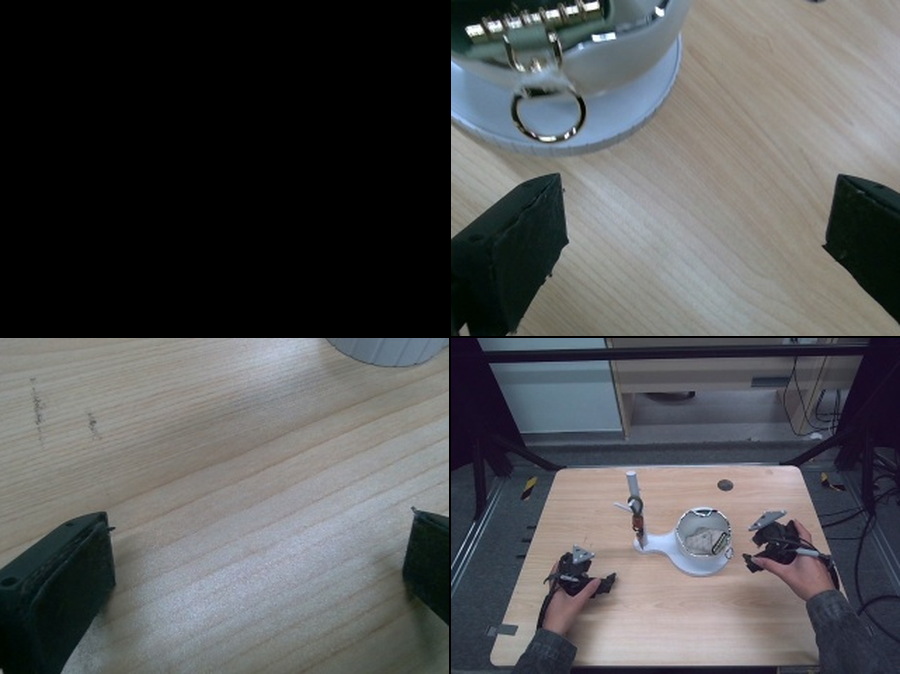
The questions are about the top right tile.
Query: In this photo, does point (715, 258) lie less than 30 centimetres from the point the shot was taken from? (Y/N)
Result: Y
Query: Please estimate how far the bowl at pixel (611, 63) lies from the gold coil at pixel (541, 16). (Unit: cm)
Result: 2.9 centimetres
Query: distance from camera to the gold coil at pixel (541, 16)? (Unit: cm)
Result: 10.4 centimetres
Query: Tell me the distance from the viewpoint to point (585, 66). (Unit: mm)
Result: 116 millimetres
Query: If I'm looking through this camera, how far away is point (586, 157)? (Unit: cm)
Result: 18.8 centimetres
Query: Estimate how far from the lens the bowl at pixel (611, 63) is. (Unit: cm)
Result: 12.1 centimetres
